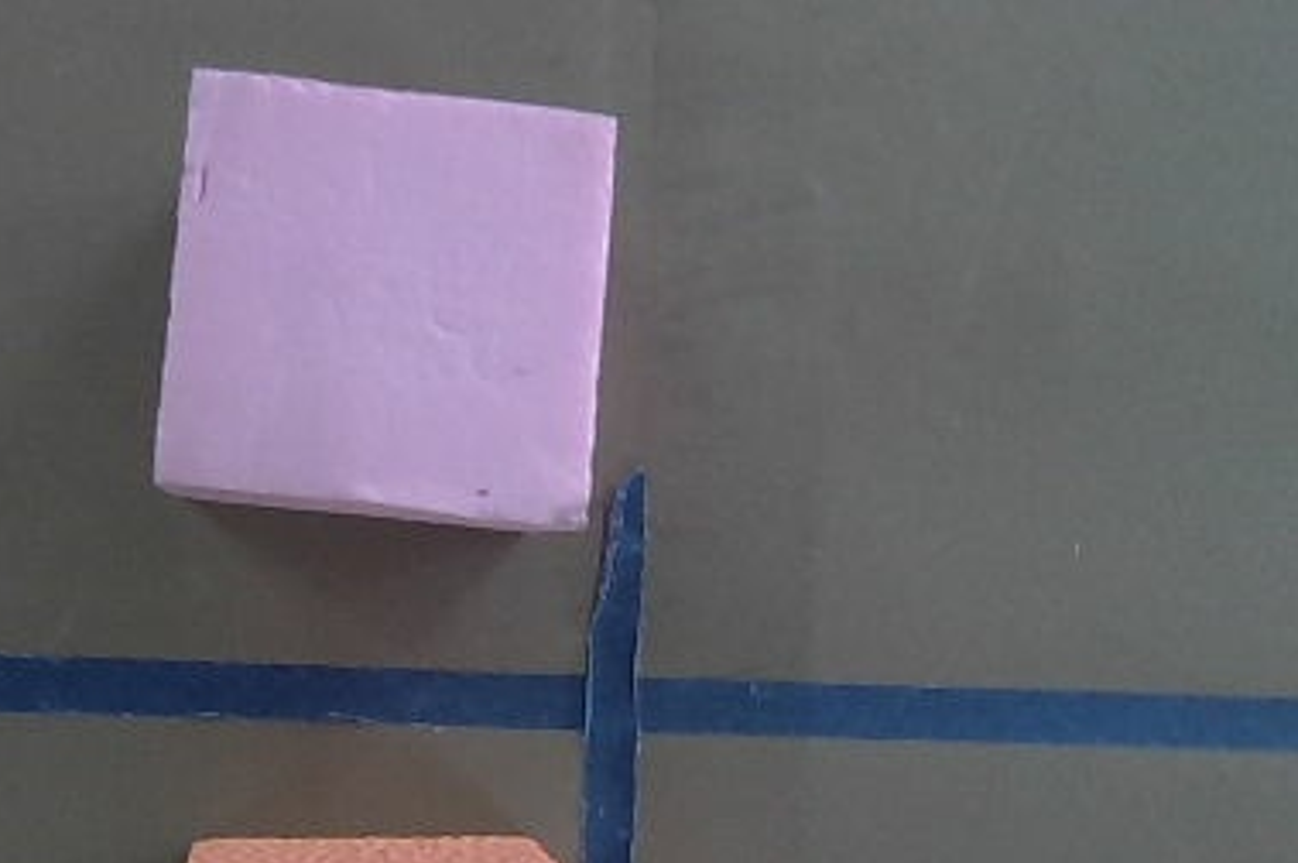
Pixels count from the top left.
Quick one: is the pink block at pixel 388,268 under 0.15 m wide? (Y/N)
Y.
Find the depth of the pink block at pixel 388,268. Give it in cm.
22.8 cm.
